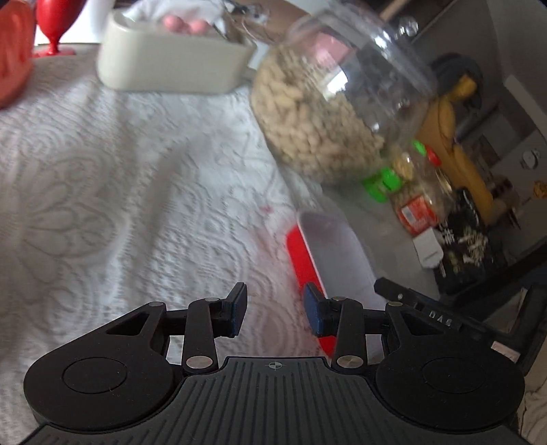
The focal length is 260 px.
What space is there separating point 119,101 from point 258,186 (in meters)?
0.226

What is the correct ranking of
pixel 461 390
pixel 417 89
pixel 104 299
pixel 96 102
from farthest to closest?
pixel 417 89 > pixel 96 102 > pixel 104 299 > pixel 461 390

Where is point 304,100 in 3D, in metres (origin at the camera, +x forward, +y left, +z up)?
(0.301, -0.038, 0.162)

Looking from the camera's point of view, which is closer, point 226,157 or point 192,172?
point 192,172

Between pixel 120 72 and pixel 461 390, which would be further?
pixel 120 72

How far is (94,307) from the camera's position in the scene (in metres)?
0.149

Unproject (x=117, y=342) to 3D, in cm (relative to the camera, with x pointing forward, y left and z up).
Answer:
(6.1, 4.8, -3.5)

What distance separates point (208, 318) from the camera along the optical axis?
85mm

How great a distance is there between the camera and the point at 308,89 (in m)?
0.301

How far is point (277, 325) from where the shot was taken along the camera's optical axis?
231 millimetres

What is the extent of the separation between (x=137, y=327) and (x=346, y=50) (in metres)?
0.372

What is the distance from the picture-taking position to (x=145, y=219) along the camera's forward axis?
0.210 meters

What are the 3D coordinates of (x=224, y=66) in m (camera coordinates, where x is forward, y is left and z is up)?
(0.332, 0.077, 0.244)

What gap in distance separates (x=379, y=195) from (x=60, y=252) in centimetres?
53.9

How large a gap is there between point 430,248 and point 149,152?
0.545 metres

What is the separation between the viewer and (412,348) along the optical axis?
6.1cm

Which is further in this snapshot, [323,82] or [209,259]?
[323,82]

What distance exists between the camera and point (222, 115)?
0.365m

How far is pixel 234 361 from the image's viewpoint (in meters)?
0.061

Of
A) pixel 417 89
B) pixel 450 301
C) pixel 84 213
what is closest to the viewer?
pixel 84 213

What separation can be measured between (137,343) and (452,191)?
60.3cm

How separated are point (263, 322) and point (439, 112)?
53.56 inches

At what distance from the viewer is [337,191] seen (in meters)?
0.428
